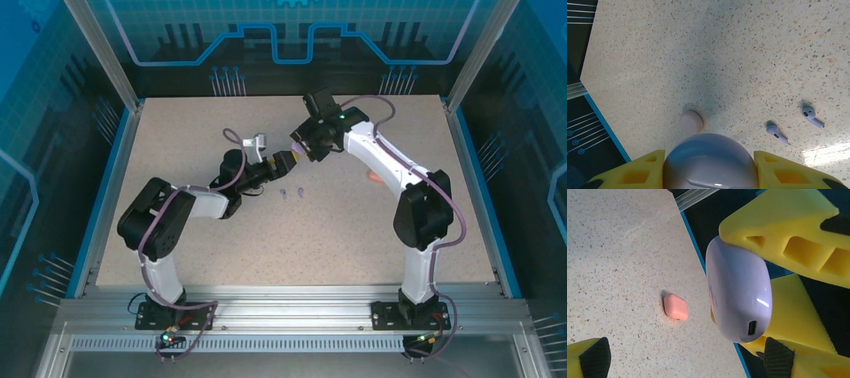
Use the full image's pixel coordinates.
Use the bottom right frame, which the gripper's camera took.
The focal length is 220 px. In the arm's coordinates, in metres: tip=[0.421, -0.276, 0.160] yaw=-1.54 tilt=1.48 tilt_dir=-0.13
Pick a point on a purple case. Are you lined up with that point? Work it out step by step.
Purple case: pixel (739, 291)
Going straight down, the gripper lands at: (687, 350)
Gap right in the image ≈ -0.016 m (measured in the arm's xy plane; from this camera angle, the point appears right of the landing spot)
Gap up in the image ≈ 0.004 m
Image right, in the arm's axes = (cos(yaw), sin(yaw)) = (cos(-1.54), sin(-1.54)) = (0.031, -1.000)
Image up, in the arm's axes = (-sin(yaw), cos(yaw)) = (1.000, 0.031)
Move = gap right × image right + gap up × image up = -0.016 × (0.031, -1.000) + 0.004 × (1.000, 0.031) = (0.004, 0.016) m
Goal = tip + move = (0.421, -0.276) + (0.004, 0.016) = (0.425, -0.260) m
Distance to move = √(0.004² + 0.016²) = 0.016 m
Lined up (within 0.02 m)? 0.016 < 0.02, so yes
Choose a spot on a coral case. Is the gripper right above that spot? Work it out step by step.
Coral case: pixel (676, 306)
Going straight down, the gripper lands at: (687, 350)
Gap right in the image ≈ 0.151 m (measured in the arm's xy plane; from this camera angle, the point appears left of the landing spot)
Gap up in the image ≈ 0.206 m
Image right, in the arm's axes = (cos(yaw), sin(yaw)) = (cos(-1.54), sin(-1.54)) = (0.031, -1.000)
Image up, in the arm's axes = (-sin(yaw), cos(yaw)) = (1.000, 0.031)
Move = gap right × image right + gap up × image up = 0.151 × (0.031, -1.000) + 0.206 × (1.000, 0.031) = (0.211, -0.145) m
Goal = tip + move = (0.421, -0.276) + (0.211, -0.145) = (0.632, -0.421) m
Distance to move = √(0.211² + (-0.145)²) = 0.256 m
Lined up (within 0.02 m)? 0.256 ≥ 0.02, so no
